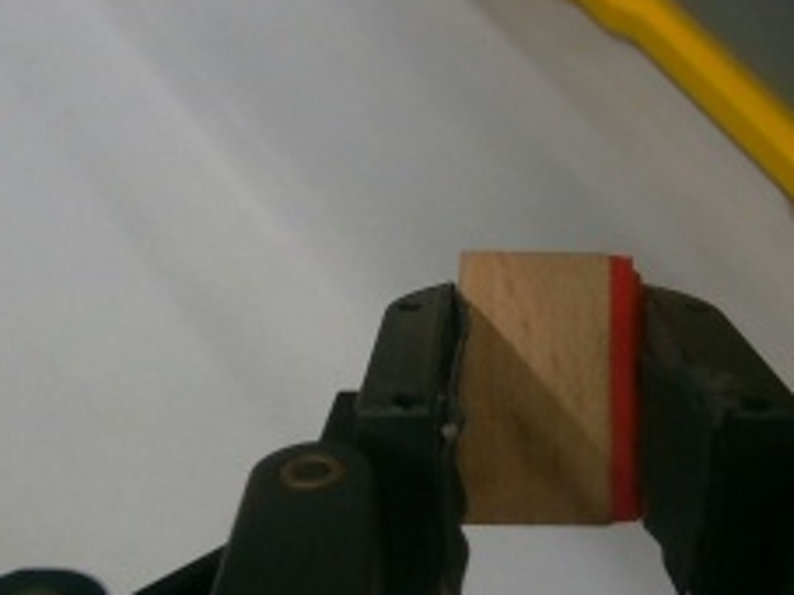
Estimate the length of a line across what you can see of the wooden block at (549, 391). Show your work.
True size ≈ 3.3 cm
Edge pixels: (549, 253), (549, 523)
Apparent size = 523 − 253 = 270 px
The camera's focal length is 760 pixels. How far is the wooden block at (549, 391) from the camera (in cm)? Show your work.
Depth = focal length × true size ÷ apparent size = 760 × 3.3 ÷ 270 = 9.3 cm
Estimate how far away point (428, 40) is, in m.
0.27
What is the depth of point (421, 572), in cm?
7.7
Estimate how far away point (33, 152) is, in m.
0.26
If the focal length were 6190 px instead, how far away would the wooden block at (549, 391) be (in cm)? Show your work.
Depth = focal length × true size ÷ apparent size = 6190 × 3.3 ÷ 270 = 75.7 cm
